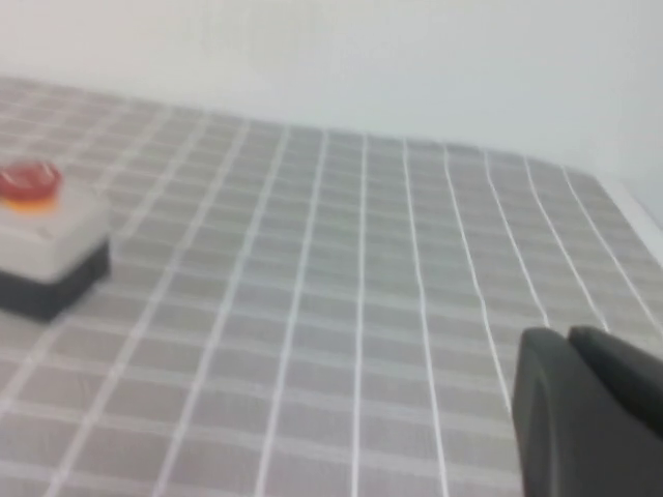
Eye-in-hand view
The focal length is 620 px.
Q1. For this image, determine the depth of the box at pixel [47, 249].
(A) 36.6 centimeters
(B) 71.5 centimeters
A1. (A)

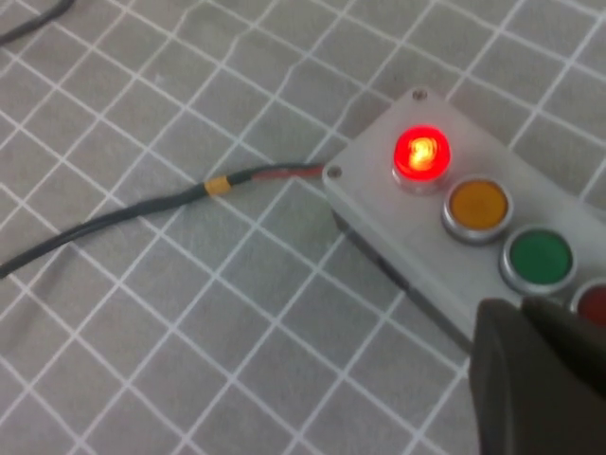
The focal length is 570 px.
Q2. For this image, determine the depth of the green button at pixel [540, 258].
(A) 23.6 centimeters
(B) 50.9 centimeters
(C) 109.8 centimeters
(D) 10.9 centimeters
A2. (A)

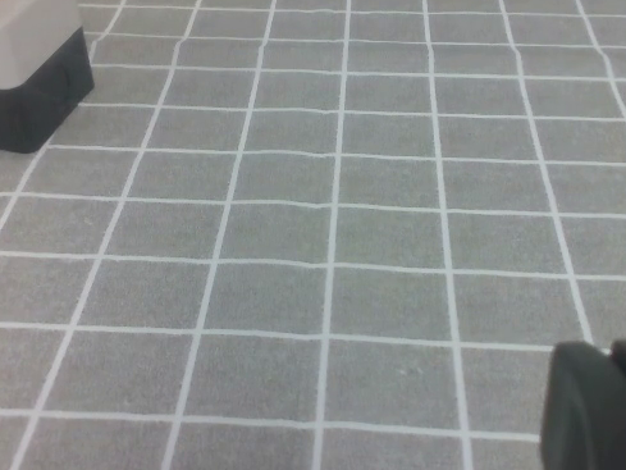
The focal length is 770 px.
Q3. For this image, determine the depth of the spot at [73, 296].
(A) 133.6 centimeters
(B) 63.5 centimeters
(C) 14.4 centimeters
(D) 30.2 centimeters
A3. (D)

